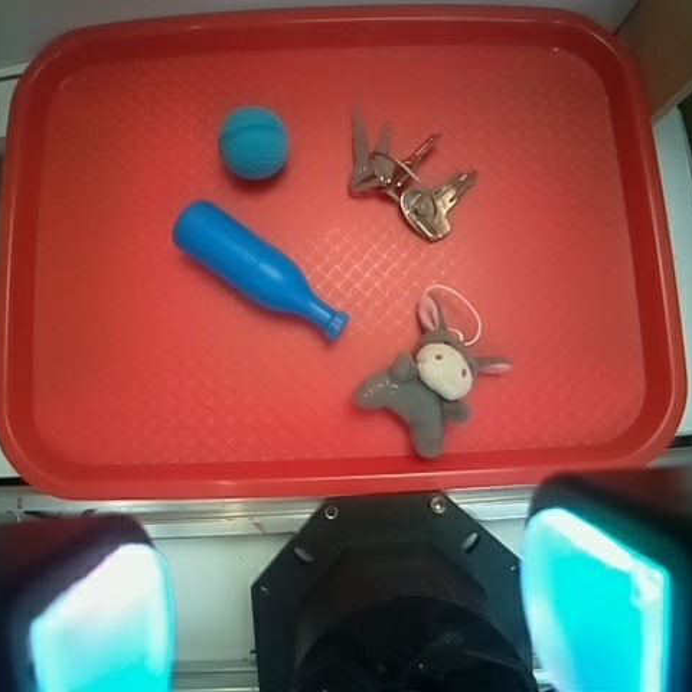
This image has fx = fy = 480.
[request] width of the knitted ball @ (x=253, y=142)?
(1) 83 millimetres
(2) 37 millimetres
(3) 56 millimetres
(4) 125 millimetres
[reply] 2
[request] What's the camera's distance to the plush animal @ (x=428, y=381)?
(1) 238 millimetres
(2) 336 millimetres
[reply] 1
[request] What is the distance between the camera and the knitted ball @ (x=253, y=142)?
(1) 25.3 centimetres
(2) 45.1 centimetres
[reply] 1
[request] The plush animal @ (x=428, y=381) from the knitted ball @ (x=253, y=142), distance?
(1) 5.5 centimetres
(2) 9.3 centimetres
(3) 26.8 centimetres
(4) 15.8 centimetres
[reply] 4
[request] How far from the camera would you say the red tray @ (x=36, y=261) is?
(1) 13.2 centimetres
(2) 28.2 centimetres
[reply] 2
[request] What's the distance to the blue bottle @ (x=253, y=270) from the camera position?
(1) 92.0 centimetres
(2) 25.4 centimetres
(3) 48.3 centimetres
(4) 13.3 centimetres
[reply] 2
